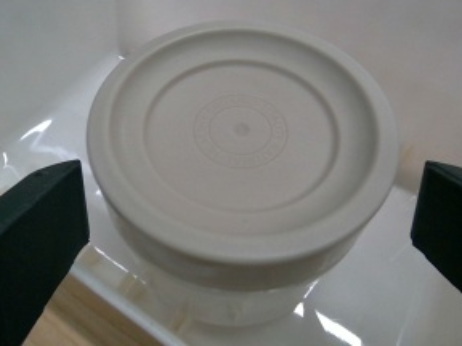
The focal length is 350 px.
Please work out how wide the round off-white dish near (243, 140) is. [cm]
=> 7.3 centimetres
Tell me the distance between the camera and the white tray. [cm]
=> 16.4 centimetres
